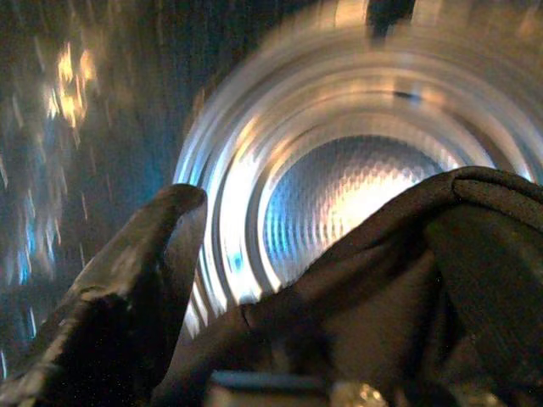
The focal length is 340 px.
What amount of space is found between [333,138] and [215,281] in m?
0.28

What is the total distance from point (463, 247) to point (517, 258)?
17 mm

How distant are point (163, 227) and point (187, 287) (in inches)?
0.62

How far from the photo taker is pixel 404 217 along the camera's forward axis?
0.10 metres

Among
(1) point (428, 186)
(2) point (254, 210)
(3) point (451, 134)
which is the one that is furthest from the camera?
(2) point (254, 210)

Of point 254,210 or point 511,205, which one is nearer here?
point 511,205

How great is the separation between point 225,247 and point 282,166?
0.15m

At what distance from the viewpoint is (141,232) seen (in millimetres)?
65

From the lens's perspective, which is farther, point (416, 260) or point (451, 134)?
point (451, 134)

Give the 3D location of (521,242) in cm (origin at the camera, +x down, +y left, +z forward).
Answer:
(0.8, -4.8, 6.6)

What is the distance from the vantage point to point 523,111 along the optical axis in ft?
1.35

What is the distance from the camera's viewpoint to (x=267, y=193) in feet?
1.73

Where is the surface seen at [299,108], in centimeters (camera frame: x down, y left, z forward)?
(-13.7, -4.2, 51.8)

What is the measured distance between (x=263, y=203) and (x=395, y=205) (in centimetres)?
42.7

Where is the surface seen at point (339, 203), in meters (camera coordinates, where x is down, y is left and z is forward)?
(0.006, -0.099, 0.505)

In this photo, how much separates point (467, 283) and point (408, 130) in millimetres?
433

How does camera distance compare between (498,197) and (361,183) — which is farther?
(361,183)

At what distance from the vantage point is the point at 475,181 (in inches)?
3.41

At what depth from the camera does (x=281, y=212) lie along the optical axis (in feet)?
1.73

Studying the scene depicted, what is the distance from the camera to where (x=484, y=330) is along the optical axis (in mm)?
72

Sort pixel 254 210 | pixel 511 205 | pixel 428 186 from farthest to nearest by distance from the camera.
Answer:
pixel 254 210
pixel 428 186
pixel 511 205

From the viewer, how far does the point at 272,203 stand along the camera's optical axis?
20.78 inches

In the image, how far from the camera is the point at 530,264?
62mm
